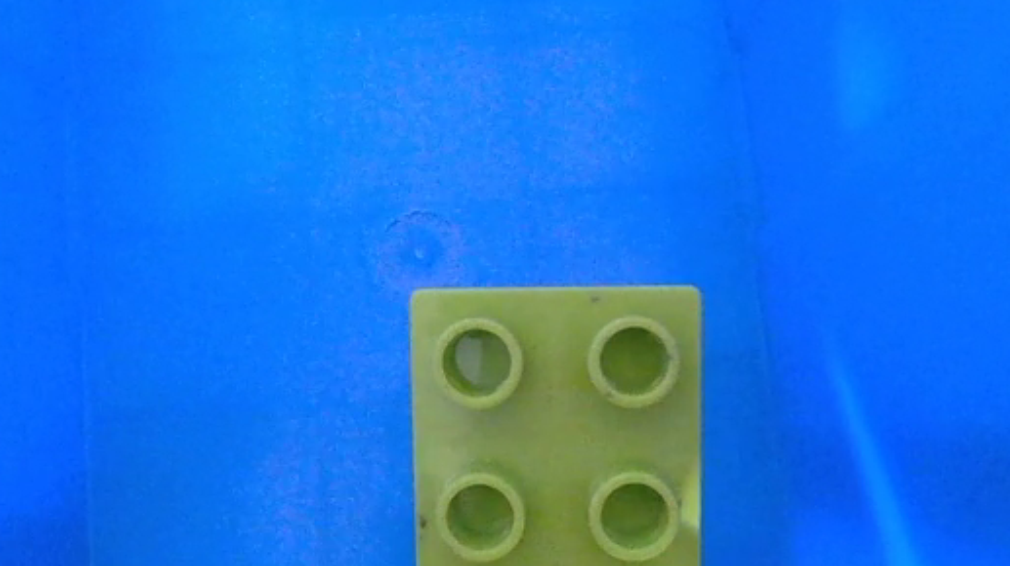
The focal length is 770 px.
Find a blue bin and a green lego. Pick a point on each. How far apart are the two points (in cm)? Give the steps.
Blue bin: at (874, 114), depth ~ 10.3 cm
Green lego: at (553, 393), depth ~ 8.1 cm
Gap in the image plane ~ 5.7 cm
Depth gap = 10.3 - 8.1 = 2.2 cm
Straight-line distance = sqrt(gap in the image plane**2 + depth gap**2) = sqrt(5.7**2 + 2.2**2) = 6.1 cm
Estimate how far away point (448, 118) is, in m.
0.145
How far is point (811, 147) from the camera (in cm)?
12.2
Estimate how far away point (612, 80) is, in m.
0.147
